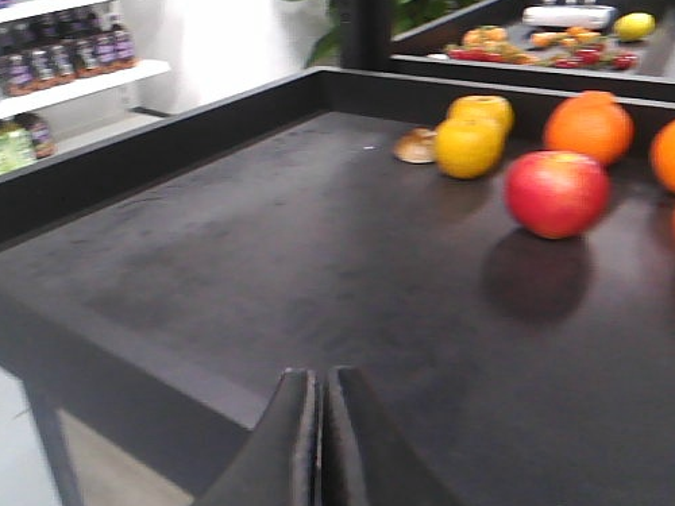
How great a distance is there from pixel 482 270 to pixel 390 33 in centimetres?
63.8

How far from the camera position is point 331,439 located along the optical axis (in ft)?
0.327

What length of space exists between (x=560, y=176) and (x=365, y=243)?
20.9 cm

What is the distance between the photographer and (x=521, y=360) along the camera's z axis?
0.537 m

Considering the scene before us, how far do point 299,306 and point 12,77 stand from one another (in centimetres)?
221.5

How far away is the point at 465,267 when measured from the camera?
67.0cm

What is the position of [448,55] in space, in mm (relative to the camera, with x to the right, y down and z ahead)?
(227, -404, 1379)

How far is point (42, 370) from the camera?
21.65 inches

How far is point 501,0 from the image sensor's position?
5.343ft

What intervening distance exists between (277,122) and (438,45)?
507mm

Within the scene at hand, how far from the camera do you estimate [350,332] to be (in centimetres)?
58.1

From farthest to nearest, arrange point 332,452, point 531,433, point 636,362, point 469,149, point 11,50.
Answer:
point 11,50 > point 469,149 > point 636,362 > point 531,433 > point 332,452

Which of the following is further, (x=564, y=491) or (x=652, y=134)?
(x=652, y=134)

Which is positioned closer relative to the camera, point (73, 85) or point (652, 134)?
point (652, 134)

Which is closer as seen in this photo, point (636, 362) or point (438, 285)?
point (636, 362)

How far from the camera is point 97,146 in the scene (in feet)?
2.745

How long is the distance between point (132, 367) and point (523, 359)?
29.9 cm

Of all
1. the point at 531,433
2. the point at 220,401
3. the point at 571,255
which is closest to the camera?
the point at 220,401

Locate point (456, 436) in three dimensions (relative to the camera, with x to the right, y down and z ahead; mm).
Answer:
(82, 127, 467)

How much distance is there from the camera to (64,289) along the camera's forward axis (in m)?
0.668

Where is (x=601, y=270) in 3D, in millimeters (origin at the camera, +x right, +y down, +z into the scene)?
(252, 17, 651)

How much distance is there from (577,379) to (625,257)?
21.0cm

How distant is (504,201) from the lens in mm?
802
